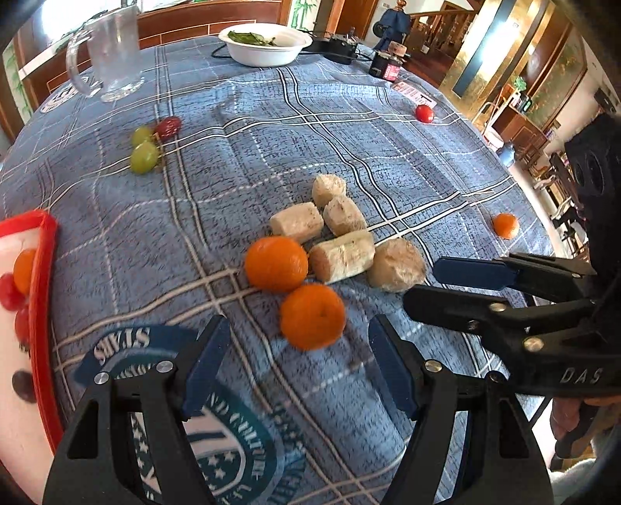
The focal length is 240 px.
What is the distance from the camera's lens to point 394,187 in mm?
212

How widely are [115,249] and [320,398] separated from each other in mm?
168

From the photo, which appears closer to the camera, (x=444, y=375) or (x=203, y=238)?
(x=444, y=375)

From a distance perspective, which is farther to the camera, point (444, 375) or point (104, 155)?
point (104, 155)

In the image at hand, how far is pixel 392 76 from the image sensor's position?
351 millimetres

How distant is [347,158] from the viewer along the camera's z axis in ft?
0.696

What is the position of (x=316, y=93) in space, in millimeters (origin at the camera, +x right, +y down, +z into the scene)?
(23, -212, 261)

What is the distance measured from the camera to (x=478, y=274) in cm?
12.2

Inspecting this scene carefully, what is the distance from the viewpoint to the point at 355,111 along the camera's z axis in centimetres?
26.6

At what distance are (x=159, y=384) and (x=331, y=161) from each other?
8.12 inches

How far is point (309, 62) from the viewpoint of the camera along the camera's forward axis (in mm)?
304

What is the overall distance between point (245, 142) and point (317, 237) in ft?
0.375

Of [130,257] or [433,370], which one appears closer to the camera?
[433,370]

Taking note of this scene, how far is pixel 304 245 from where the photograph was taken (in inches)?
6.24

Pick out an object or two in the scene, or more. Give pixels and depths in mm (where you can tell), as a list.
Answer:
- blue plaid tablecloth [388,155]: 234 mm
- red-rimmed white tray [41,311]
- dark red fruit [168,127]: 179 mm
- clear glass mug [113,54]

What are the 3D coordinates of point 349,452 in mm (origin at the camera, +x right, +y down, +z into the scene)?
(29, 111, 99)

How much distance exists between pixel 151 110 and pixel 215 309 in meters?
0.208

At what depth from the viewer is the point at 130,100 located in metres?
0.217
